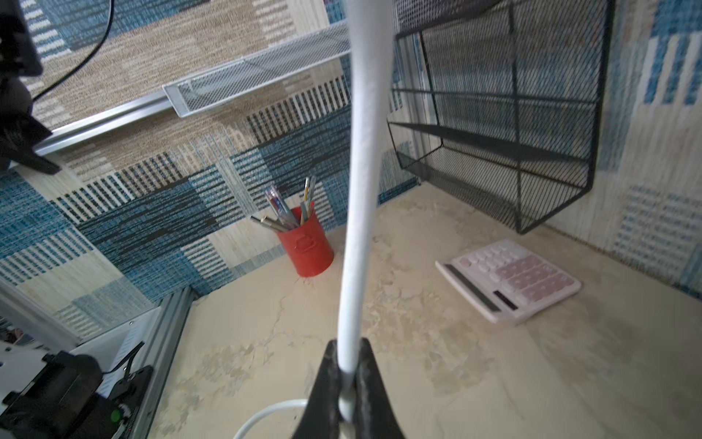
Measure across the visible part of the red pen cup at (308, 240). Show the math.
Real size ≈ 8.4 cm
Opposite edges: (286, 252), (324, 233)
Size in pixels = √((324 - 286)² + (252 - 233)²) = 42 px
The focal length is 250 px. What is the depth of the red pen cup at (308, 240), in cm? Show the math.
Depth = focal length · real size / size in pixels = 250 · 8.4 / 42 = 50.0 cm
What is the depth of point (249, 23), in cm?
49.7
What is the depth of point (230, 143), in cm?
57.0
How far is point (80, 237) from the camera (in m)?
0.554
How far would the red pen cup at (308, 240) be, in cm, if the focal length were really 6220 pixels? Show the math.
Depth = focal length · real size / size in pixels = 6220 · 8.4 / 42 = 1244.0 cm
